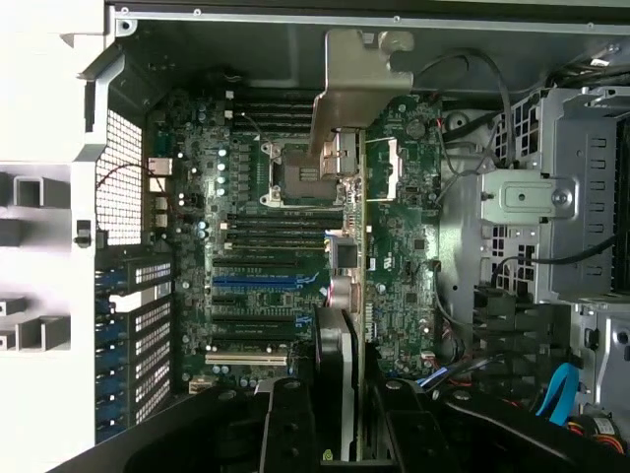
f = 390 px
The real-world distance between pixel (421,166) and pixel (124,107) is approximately 12 inches.
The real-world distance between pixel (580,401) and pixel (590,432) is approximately 1 inch.
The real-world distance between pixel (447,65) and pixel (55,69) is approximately 16 inches.
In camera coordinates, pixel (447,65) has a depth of 14 inches.
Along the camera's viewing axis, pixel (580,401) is 13 inches out.
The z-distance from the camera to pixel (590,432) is 13 inches.
